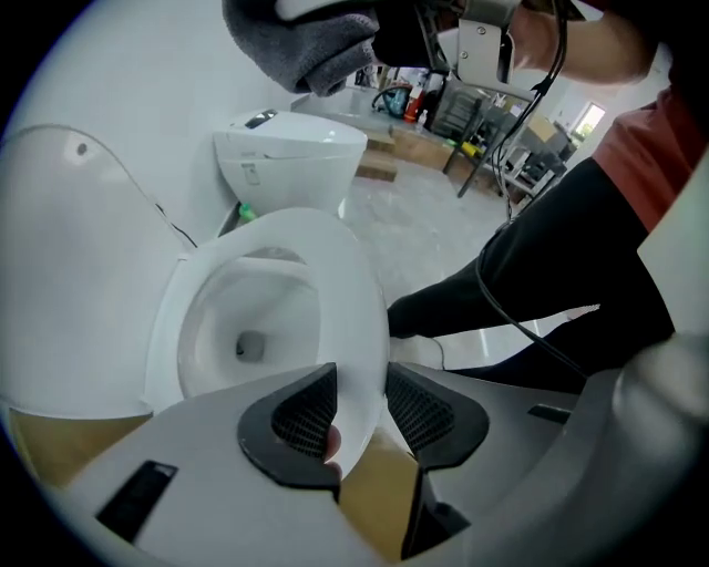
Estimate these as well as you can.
Relative to the camera, is pixel (386, 210) nearer than pixel (293, 181)? no
Tell me: pixel (386, 247) or pixel (456, 182), which is nearer the camera? pixel (386, 247)
How far away does pixel (441, 206) sit from the point where this was shot? around 113.1 centimeters
